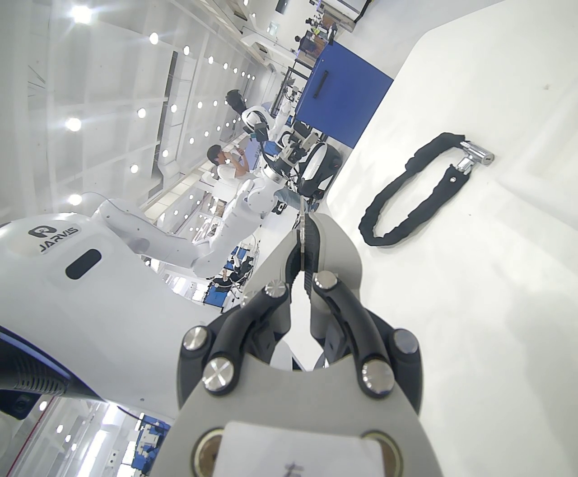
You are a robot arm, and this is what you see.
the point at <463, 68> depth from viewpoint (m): 0.400
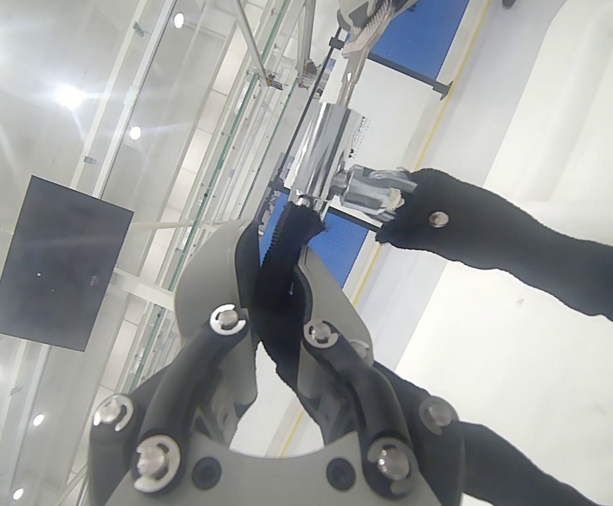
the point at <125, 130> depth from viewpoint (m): 3.769
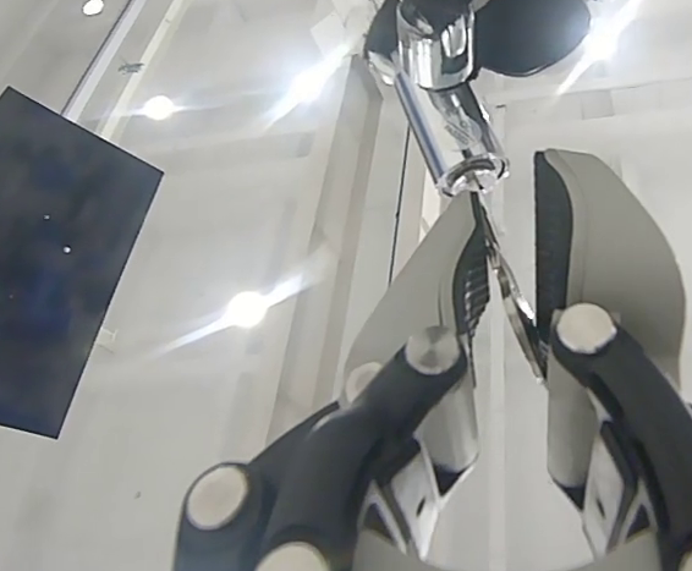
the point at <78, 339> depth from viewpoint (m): 3.326
